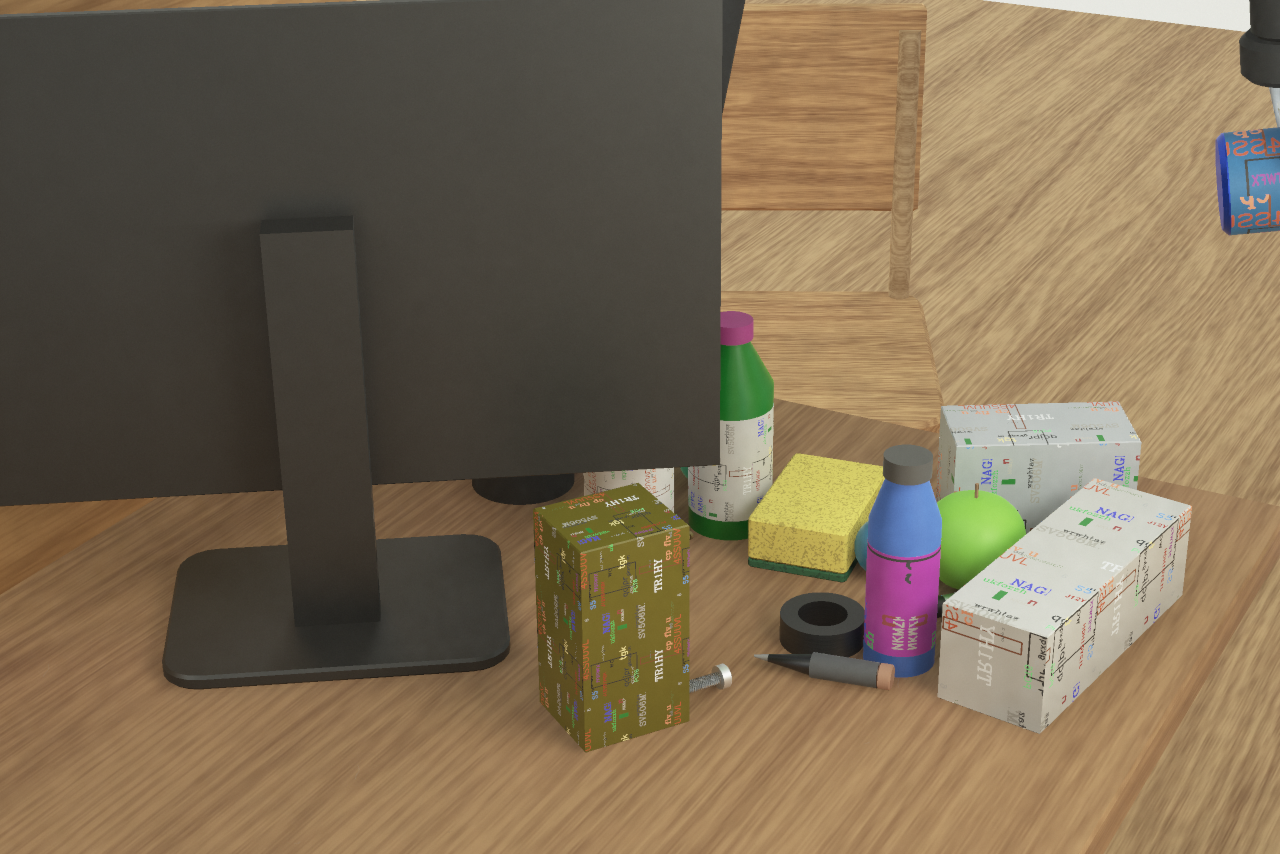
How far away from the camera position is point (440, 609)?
1436mm

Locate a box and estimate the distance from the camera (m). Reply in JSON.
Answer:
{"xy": [1062, 604], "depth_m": 1.318}

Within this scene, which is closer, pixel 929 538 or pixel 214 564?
pixel 929 538

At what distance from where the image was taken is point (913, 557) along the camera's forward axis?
4.385ft

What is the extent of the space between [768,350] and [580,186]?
143.0cm

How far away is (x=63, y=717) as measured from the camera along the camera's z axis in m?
1.342

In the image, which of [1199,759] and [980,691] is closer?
[980,691]

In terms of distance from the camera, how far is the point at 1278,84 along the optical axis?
59.51 inches

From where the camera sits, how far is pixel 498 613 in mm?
1430

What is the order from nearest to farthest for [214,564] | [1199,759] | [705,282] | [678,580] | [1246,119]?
[678,580], [705,282], [214,564], [1199,759], [1246,119]

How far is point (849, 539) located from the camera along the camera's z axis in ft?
4.834

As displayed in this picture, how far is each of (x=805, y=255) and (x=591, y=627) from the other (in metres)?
3.119

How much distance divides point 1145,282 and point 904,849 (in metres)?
3.124

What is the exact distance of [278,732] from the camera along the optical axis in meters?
1.324

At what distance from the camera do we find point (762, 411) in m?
1.505

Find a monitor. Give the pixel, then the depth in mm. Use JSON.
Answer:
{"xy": [354, 290], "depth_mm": 1323}

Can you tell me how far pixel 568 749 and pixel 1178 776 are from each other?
1.586m

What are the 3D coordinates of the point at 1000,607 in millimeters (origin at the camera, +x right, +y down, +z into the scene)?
(216, 108, 1315)

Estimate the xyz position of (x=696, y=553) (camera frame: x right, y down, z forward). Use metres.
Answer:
(0.039, 0.088, 1.522)
